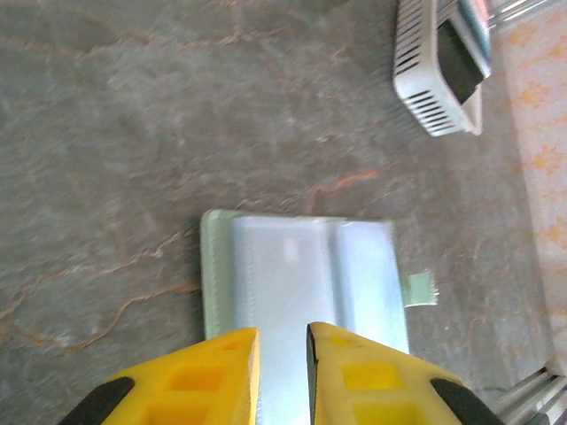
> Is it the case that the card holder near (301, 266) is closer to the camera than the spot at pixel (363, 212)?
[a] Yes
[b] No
[a]
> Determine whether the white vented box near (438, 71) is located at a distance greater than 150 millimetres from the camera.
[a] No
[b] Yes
[b]
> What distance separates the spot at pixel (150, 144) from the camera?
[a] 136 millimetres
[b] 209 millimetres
[a]
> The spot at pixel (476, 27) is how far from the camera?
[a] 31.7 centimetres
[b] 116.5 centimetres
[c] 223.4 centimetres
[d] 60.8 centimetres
[a]
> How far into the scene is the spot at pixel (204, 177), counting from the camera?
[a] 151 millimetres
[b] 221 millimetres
[a]
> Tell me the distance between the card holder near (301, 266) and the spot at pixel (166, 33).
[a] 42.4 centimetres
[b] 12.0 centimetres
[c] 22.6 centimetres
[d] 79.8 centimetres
[b]
